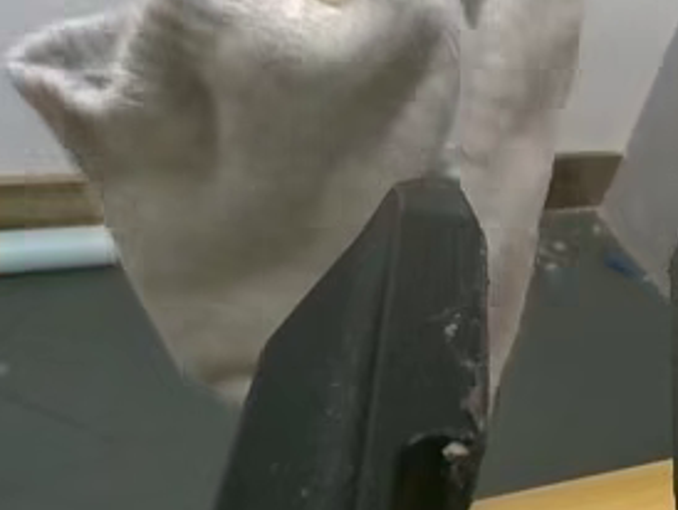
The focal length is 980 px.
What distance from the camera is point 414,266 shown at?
0.248 ft

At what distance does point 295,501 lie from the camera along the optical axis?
0.204 feet

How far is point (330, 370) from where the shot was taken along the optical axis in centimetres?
6.9

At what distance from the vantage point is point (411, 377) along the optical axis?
67mm
